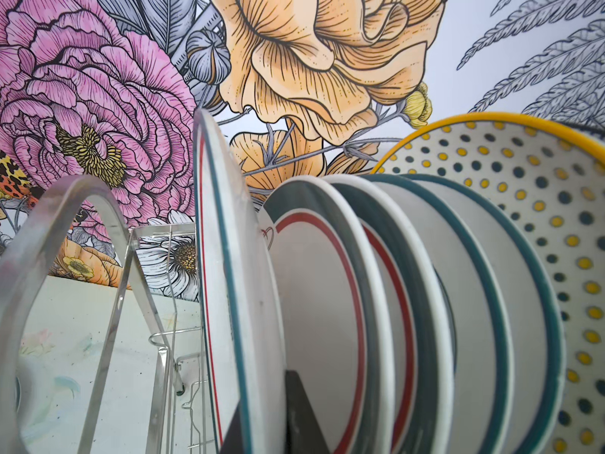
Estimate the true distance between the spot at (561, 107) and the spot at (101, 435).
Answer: They're about 73.0 cm apart.
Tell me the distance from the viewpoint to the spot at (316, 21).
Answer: Estimated at 27.9 cm.
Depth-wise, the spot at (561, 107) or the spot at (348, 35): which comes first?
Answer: The spot at (348, 35) is closest.
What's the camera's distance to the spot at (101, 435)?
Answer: Somewhere near 33.8 cm.
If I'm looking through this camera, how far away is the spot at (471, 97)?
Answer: Estimated at 32.4 cm.
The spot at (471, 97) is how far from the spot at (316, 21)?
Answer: Around 19.2 cm.
